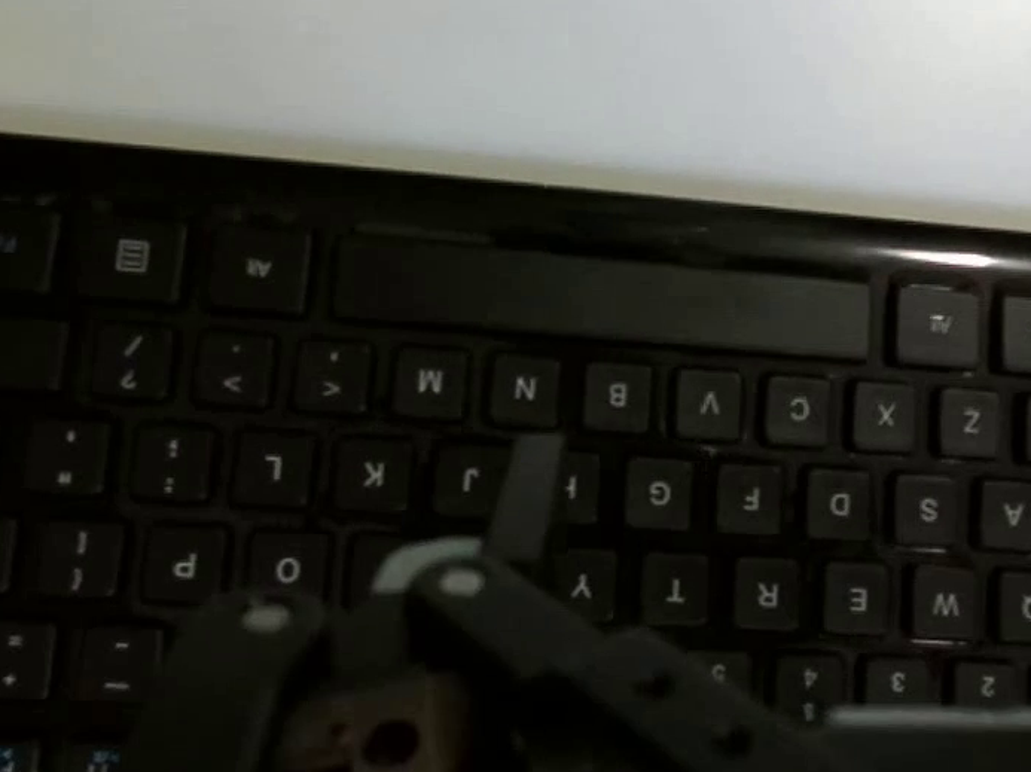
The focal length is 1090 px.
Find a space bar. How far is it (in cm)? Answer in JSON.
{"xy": [418, 283], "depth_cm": 22.0}
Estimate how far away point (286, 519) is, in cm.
21.3
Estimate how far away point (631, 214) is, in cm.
23.0
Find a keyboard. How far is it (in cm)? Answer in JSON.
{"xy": [107, 383], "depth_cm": 20.9}
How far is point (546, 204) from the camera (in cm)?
22.8
